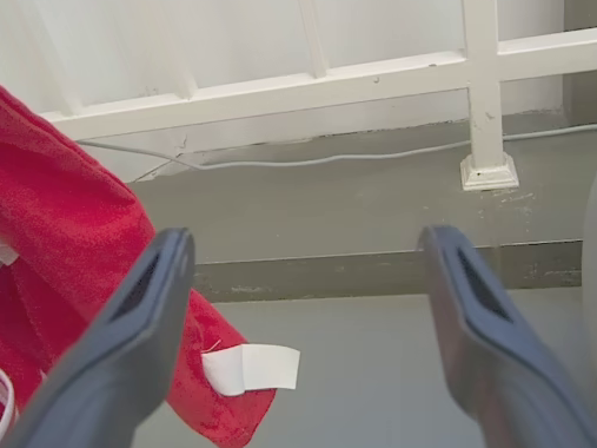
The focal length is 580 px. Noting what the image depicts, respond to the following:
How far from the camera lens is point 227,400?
311 mm

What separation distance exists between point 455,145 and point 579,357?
370mm

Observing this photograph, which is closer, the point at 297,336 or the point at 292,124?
the point at 297,336

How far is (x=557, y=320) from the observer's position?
26.72 inches

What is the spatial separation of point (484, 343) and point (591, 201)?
468 millimetres

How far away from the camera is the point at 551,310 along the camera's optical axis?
69.1cm

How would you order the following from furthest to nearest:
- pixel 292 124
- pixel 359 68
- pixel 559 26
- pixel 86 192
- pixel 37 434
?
pixel 292 124 > pixel 559 26 > pixel 359 68 > pixel 86 192 > pixel 37 434

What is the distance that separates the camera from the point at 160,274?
0.310ft

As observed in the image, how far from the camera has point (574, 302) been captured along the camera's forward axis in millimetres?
691

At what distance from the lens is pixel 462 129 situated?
0.925 metres

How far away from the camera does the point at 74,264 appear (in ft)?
0.703

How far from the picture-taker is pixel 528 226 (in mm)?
706

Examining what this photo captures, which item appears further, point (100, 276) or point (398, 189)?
point (398, 189)

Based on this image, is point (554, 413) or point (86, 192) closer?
point (554, 413)

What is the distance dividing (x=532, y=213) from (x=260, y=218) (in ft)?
1.218

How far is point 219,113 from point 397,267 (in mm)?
321

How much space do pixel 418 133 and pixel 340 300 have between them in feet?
1.080

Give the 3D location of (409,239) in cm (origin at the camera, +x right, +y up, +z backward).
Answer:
(14.1, -2.0, -73.5)

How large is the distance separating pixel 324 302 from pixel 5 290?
1.913ft

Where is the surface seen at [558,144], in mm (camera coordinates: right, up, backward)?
(374, 114, -827)

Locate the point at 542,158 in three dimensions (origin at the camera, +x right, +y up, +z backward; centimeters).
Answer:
(34.3, 9.2, -81.1)

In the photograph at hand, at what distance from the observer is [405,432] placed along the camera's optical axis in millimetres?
613

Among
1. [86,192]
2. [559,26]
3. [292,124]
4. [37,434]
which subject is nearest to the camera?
[37,434]
